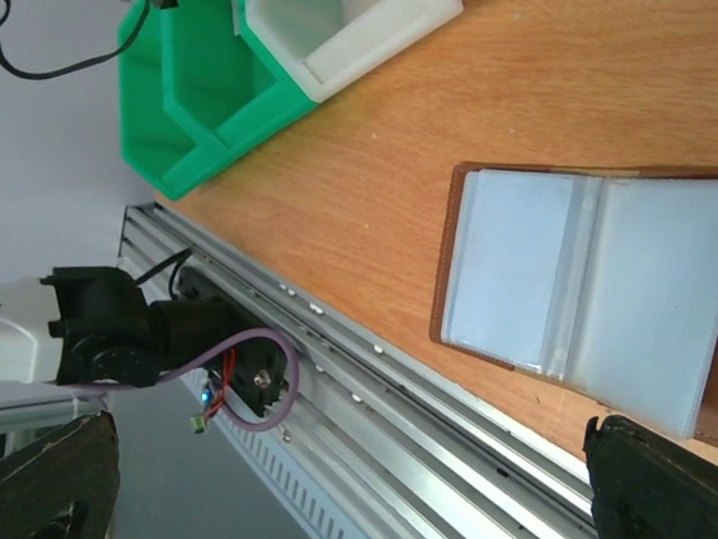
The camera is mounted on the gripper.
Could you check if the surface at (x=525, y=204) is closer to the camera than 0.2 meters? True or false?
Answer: False
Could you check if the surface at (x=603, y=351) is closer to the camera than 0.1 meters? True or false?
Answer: False
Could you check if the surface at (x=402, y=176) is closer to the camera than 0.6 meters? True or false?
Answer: True
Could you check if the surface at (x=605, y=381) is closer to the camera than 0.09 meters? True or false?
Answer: False
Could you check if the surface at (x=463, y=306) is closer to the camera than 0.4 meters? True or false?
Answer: True
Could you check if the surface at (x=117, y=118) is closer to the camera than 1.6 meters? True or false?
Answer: True
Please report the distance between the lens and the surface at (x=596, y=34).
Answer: 0.237 meters
